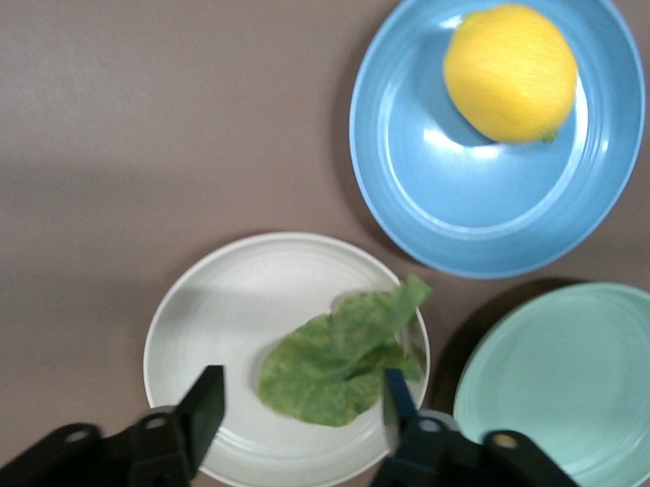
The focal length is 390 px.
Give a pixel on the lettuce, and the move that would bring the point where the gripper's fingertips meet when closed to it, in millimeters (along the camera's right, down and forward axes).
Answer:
(341, 355), offset (20, 16, 120)

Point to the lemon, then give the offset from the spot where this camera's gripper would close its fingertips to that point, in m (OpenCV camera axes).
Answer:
(510, 72), offset (0.106, -0.154, 0.041)

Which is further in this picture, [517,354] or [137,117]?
[517,354]

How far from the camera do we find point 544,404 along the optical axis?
0.322 meters

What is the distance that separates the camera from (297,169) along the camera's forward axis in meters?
0.268

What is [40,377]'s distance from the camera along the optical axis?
0.281 m

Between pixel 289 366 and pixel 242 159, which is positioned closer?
pixel 242 159

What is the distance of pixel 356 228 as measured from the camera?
281 mm

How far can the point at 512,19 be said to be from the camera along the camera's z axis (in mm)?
203

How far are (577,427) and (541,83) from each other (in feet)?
0.938

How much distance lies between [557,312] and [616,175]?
10.8cm

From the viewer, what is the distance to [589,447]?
33.3 centimetres

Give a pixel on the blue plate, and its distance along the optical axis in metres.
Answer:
(427,202), 0.273 metres

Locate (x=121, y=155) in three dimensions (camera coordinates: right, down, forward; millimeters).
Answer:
(-135, -60, 256)

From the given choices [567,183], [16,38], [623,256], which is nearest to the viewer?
[16,38]

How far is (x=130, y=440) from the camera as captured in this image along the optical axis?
0.106m

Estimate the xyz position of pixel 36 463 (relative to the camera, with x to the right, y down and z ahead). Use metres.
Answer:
(-0.070, 0.052, 0.094)

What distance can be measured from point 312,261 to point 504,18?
0.179m

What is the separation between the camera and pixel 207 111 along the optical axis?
10.05 inches
